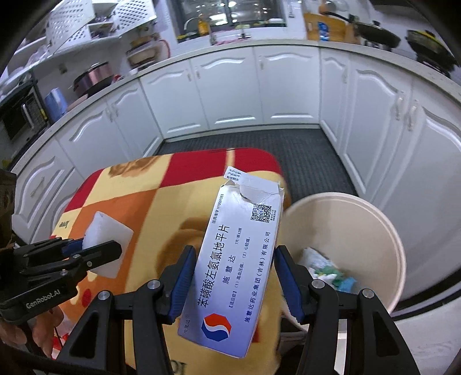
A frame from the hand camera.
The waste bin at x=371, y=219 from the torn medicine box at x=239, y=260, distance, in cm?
32.6 centimetres

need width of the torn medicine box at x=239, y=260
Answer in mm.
43 millimetres

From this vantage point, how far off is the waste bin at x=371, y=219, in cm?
27.5 centimetres

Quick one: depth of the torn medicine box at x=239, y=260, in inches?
3.9 inches

